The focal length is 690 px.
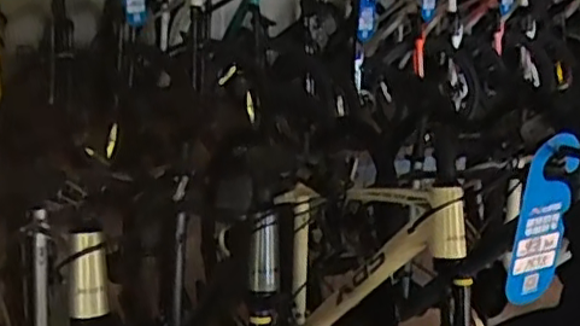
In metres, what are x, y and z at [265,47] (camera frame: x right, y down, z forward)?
(-0.102, -0.485, 2.919)

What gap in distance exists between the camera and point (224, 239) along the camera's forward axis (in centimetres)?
194.7

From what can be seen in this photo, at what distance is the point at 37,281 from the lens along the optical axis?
1.531 m

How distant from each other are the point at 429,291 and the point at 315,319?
333 mm

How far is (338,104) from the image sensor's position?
113.85 inches

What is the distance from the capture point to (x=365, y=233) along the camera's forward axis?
211.7 centimetres

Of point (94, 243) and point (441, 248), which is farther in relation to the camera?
point (441, 248)

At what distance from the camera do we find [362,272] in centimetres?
139.4

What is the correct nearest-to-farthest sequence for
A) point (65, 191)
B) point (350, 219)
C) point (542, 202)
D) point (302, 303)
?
1. point (65, 191)
2. point (542, 202)
3. point (302, 303)
4. point (350, 219)

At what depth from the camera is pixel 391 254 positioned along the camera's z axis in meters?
1.281

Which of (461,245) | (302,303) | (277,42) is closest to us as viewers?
(461,245)

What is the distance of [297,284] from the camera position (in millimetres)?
1665

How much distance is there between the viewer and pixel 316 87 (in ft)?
9.321

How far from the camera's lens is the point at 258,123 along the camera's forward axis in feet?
9.267

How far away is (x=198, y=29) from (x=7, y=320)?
1401mm

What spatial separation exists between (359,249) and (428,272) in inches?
15.08

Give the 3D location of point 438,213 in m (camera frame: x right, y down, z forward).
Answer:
(0.244, 0.082, 1.147)

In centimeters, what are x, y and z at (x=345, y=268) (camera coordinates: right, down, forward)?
(14.3, 27.3, 180.0)

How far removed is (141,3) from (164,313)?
1.487m

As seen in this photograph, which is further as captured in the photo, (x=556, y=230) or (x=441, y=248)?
(x=441, y=248)

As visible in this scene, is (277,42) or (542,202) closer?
(542,202)

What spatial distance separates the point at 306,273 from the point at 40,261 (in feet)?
1.999

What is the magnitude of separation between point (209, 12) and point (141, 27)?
0.291 metres
